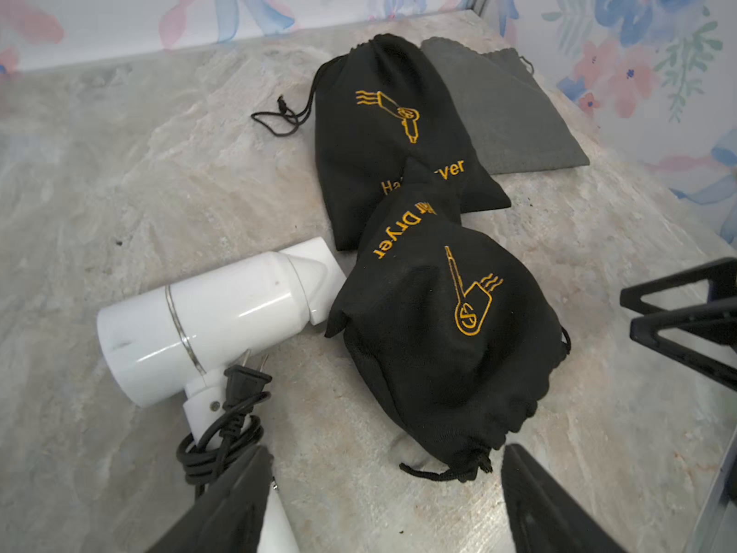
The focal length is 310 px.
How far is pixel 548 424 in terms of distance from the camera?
272mm

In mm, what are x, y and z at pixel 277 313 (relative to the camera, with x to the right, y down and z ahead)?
(-62, 24, 220)

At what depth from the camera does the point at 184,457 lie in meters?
0.188

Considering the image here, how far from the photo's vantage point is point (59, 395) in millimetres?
226

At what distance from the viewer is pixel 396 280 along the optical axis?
0.215 metres

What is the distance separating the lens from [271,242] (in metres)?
0.307

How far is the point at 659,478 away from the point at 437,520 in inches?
8.69

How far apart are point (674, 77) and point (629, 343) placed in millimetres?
432

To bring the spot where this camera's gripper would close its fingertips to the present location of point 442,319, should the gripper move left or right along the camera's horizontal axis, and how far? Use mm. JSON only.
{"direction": "right", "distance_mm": 47}

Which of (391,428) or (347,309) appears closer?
(347,309)

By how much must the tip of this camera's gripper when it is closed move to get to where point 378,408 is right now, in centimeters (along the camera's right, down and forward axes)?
(0.3, 5.1, 16.0)

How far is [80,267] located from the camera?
10.53 inches

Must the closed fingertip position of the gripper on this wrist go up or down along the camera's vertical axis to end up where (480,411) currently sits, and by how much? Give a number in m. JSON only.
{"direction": "down", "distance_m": 0.026}

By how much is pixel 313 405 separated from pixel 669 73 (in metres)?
0.691

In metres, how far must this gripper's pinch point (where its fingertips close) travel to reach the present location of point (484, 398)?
0.117

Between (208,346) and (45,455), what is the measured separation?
12.6 cm

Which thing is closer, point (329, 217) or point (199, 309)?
point (199, 309)

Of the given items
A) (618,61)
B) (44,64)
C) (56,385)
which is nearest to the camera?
(56,385)

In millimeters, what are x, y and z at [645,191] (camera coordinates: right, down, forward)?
(435, -125, 460)

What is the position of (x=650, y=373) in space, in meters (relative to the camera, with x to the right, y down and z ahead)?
(0.306, 0.098, 0.315)

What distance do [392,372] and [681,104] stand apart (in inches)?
24.76

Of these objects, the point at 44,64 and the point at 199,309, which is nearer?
the point at 199,309

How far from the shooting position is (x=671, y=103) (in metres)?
0.477

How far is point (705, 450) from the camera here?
0.285 meters

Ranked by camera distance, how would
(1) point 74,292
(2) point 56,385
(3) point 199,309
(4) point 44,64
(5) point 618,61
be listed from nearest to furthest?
(3) point 199,309 < (2) point 56,385 < (1) point 74,292 < (4) point 44,64 < (5) point 618,61

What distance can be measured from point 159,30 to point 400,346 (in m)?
0.475

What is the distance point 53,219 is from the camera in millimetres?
282
